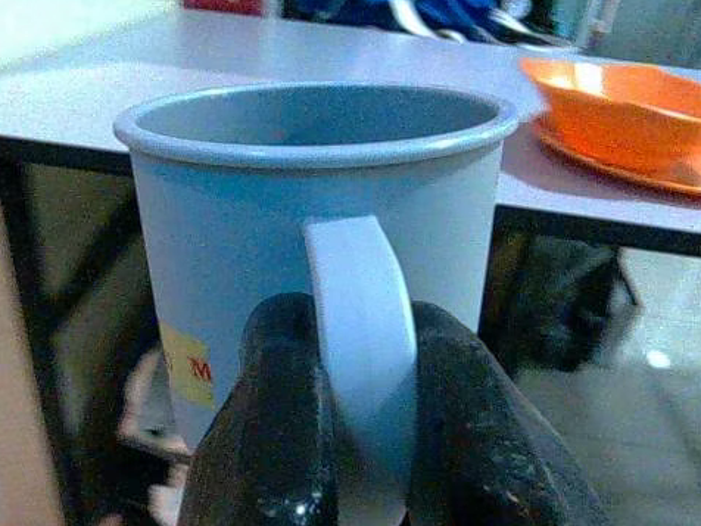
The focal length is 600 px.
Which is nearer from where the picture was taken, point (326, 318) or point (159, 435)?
point (326, 318)

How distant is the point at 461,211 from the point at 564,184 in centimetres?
37.4

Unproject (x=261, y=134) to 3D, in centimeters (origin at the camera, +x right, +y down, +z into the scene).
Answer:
(-2.5, -3.5, 16.3)

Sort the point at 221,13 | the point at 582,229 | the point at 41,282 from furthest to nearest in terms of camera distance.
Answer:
the point at 221,13, the point at 41,282, the point at 582,229

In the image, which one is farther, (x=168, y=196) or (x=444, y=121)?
(x=444, y=121)

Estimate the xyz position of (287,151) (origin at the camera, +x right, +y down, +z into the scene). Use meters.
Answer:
(-0.010, -0.017, 0.091)

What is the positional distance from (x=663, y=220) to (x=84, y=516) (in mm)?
783

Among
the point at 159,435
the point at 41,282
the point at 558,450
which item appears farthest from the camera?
the point at 159,435

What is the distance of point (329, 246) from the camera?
86mm

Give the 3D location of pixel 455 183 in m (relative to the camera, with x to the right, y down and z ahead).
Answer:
(0.018, -0.014, 0.106)

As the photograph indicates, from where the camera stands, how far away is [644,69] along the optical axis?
23.14 inches

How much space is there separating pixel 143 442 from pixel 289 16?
77.2cm

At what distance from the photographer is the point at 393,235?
102 millimetres

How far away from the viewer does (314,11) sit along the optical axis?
1.12 m

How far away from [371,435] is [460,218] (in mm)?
52

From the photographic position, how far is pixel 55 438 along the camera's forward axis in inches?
27.43

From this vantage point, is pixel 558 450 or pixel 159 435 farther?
pixel 159 435

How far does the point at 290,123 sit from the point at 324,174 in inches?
3.01

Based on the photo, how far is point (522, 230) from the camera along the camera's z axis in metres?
0.43

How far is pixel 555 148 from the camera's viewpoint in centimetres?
50.7

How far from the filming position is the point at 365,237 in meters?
0.09

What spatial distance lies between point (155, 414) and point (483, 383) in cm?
74.4

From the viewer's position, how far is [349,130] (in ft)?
0.54
